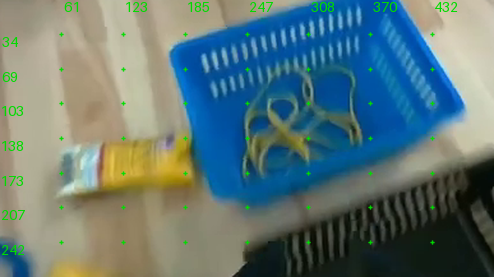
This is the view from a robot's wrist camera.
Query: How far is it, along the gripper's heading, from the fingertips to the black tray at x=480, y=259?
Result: Roughly 130 millimetres.
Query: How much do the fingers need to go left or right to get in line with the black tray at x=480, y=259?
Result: 110 millimetres right.
